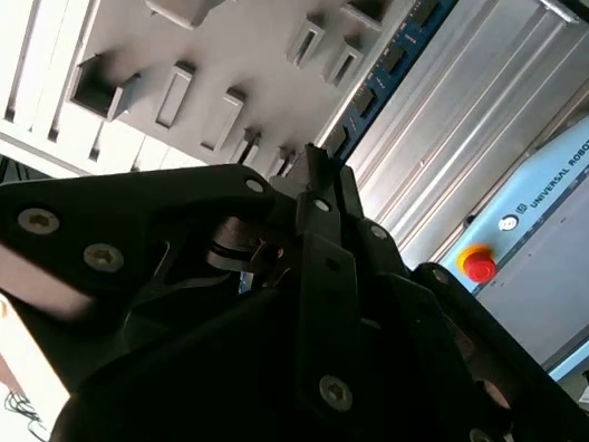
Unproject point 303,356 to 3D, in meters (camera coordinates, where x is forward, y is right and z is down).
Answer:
(0.071, 0.002, 0.022)

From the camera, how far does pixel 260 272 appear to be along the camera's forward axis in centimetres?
11.6

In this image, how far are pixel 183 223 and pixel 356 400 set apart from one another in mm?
53

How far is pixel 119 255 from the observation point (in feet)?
0.253

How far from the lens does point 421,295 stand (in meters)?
0.101

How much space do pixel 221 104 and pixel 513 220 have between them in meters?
0.288

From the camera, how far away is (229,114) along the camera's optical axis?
37.7 centimetres

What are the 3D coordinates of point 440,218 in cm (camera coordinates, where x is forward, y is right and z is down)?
(45.0, 14.8, -0.3)

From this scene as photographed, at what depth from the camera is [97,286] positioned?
7.0 cm

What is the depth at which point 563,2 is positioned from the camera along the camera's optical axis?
22.8 centimetres

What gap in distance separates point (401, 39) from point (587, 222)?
14.47 inches

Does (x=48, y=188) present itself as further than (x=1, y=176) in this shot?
No

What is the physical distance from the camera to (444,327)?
0.094 m

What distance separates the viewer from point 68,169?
1.389 feet

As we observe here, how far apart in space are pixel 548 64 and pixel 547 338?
0.305m

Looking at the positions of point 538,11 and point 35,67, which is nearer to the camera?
point 538,11

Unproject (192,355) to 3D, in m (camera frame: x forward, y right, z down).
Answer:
(0.070, -0.016, 0.021)

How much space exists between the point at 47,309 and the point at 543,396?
98 mm

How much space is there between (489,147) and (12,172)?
1.266 metres

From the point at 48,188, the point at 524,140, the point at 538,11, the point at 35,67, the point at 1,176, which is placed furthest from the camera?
the point at 1,176

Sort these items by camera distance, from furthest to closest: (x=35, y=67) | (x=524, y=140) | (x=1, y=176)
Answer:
1. (x=1, y=176)
2. (x=524, y=140)
3. (x=35, y=67)

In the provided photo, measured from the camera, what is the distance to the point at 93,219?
0.267 ft

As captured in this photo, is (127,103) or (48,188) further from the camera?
(127,103)
